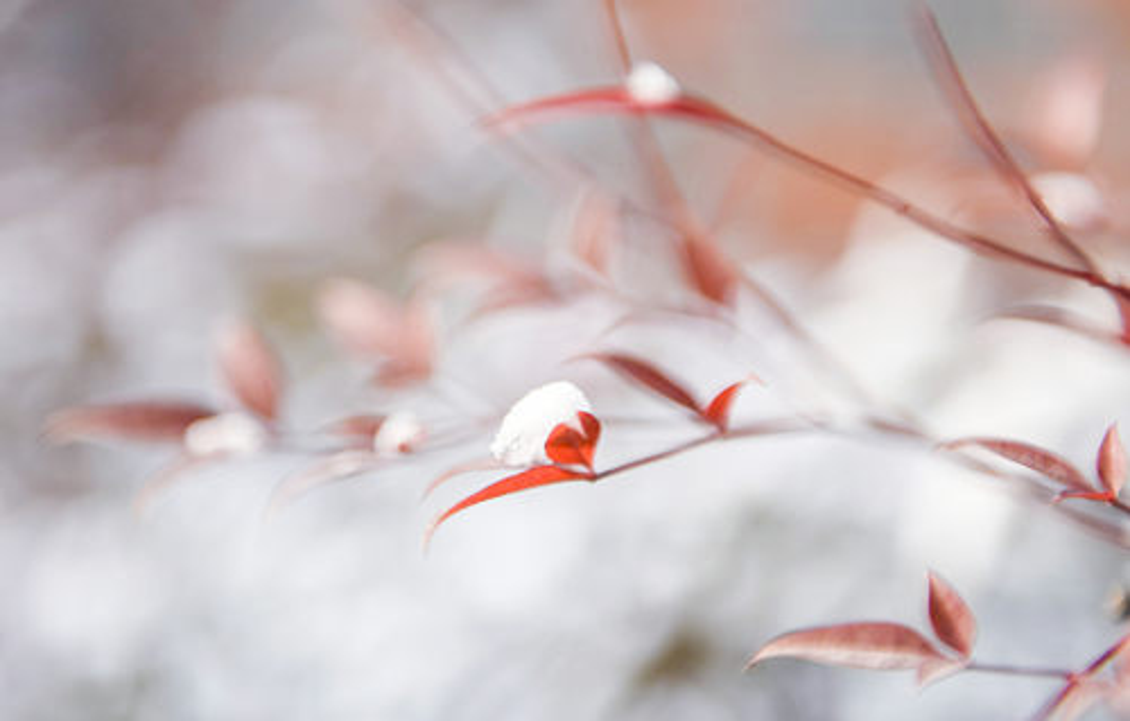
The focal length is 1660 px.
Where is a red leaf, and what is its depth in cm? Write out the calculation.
Position in the image: (855, 647)
Edges: (762, 647), (945, 658)
Span in the image = √((945 - 762)² + (658 - 647)²) = 183 px
Physical span ≈ 3.5 cm
Depth = focal length · physical span / span in the image = 1660 · 3.5 / 183 = 31.7 cm
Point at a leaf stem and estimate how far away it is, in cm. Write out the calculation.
Position in the image: (1020, 670)
Edges: (966, 667), (1074, 674)
Span in the image = √((1074 - 966)² + (674 - 667)²) = 108 px
Physical span ≈ 2.1 cm
Depth = focal length · physical span / span in the image = 1660 · 2.1 / 108 = 32.3 cm
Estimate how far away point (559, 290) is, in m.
0.443
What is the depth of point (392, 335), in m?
0.439
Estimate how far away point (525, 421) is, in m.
0.314
